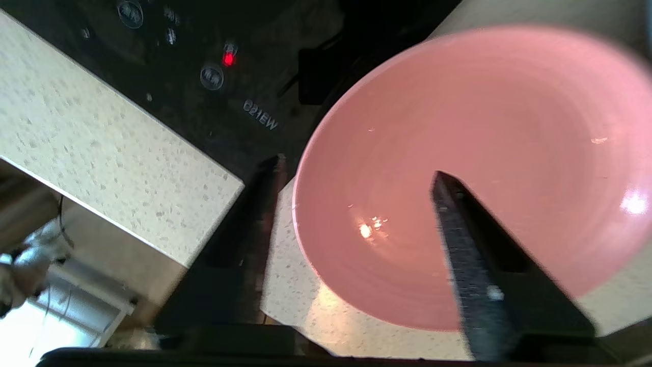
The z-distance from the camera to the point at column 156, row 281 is 1.407 m.
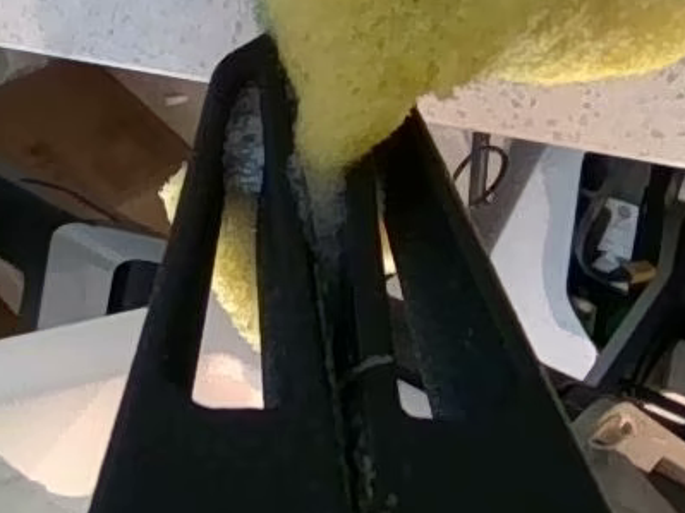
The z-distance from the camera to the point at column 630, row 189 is 1.146 m.
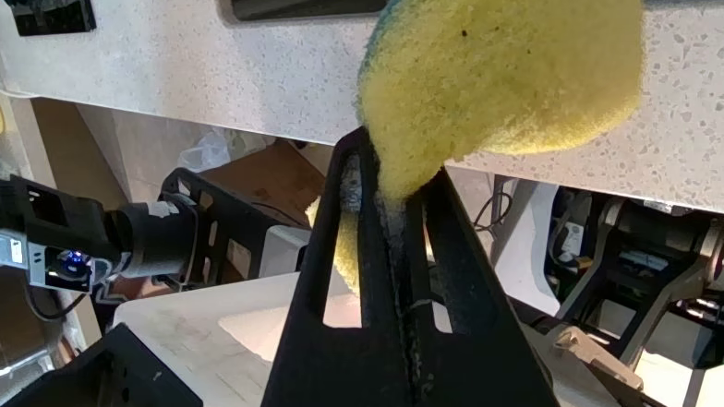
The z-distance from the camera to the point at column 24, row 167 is 1.229 m.
